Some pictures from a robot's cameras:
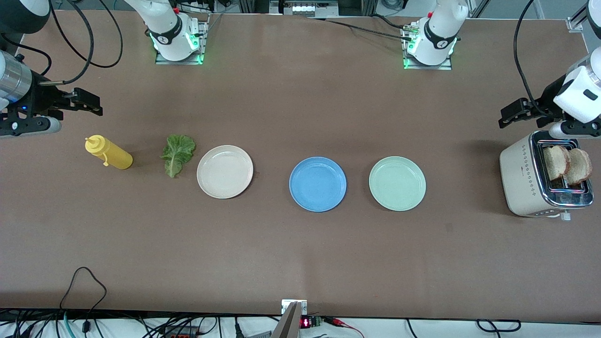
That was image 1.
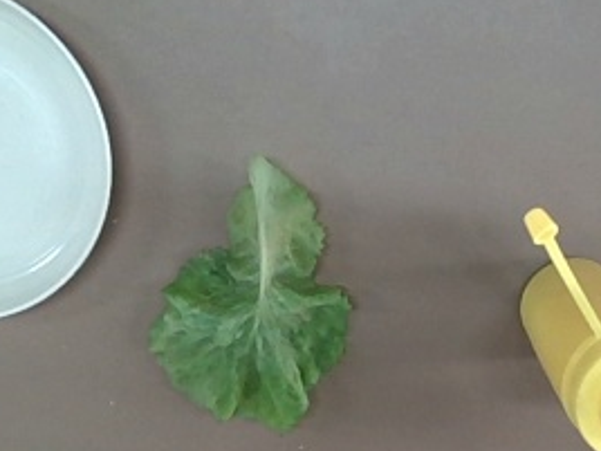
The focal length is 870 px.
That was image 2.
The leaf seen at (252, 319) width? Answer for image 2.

It measures about 11.2 centimeters.

